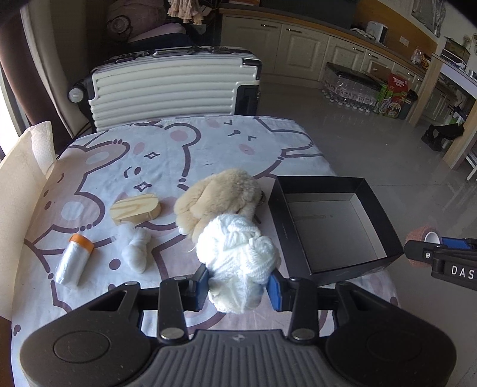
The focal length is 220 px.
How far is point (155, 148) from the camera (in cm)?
49.4
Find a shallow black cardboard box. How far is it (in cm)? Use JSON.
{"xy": [335, 231], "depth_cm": 39.4}
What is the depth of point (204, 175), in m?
0.450
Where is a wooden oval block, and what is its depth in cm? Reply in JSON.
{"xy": [136, 210], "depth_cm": 35.6}
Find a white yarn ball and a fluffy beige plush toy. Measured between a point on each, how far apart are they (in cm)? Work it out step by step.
White yarn ball: at (241, 258), depth ~ 13.2 cm
Fluffy beige plush toy: at (232, 191), depth ~ 33.8 cm
Offset in the image plane ~ 6.5 cm
Depth offset = 33.8 - 13.2 = 20.6 cm
Straight-line distance = sqrt(offset in the image plane**2 + depth offset**2) = sqrt(6.5**2 + 20.6**2) = 21.6 cm
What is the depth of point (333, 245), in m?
0.375
